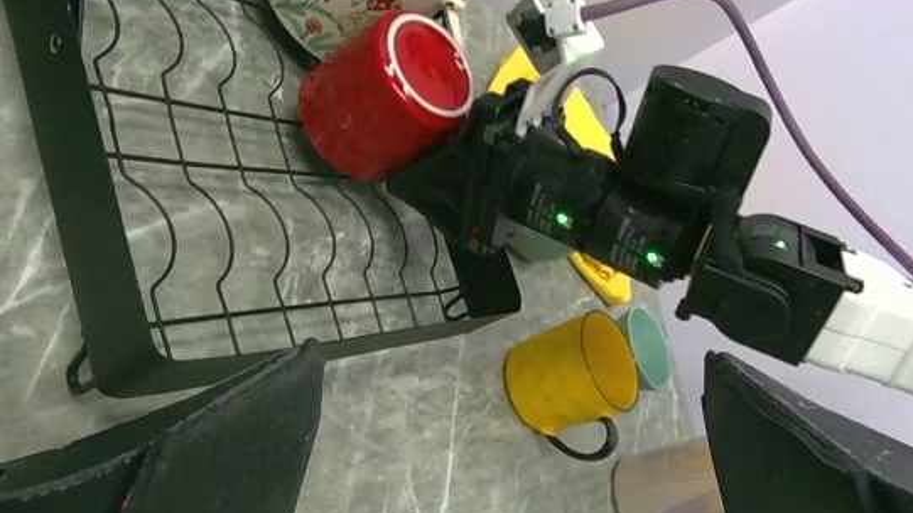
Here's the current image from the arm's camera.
From the camera's view, to catch the red cup at x=392, y=93 before it topples sideways into the small teal cup at x=647, y=338, put the support on its left or right side?
Right
Would a gripper moving from the red cup at x=392, y=93 to the small teal cup at x=647, y=338 need to go leftward in the frame?
No
Would it be correct to say the red cup at x=392, y=93 sits farther from the lens than the small teal cup at x=647, y=338?
No
